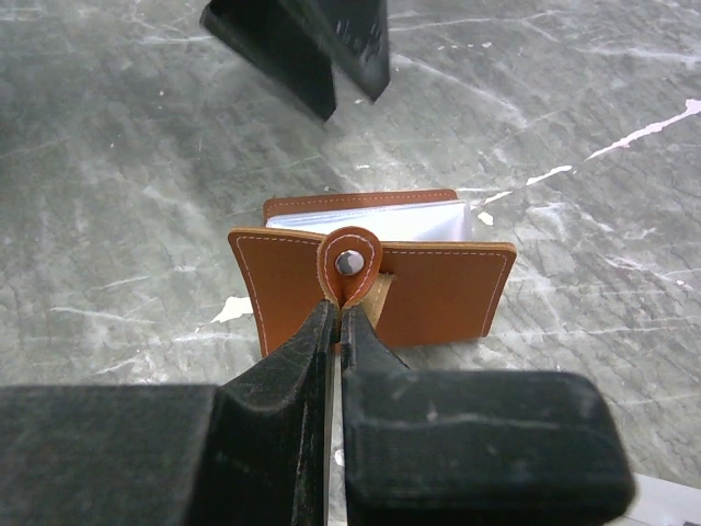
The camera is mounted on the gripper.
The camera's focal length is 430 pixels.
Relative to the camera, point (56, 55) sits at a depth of 274 mm.
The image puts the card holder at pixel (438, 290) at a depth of 172 mm.
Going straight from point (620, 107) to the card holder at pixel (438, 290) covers 193 mm.
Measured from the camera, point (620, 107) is 265 mm away.
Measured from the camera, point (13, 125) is 253 mm away.
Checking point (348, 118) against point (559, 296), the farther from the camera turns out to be point (348, 118).
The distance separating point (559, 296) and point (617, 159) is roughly 97 mm.
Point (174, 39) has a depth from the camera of 280 mm.
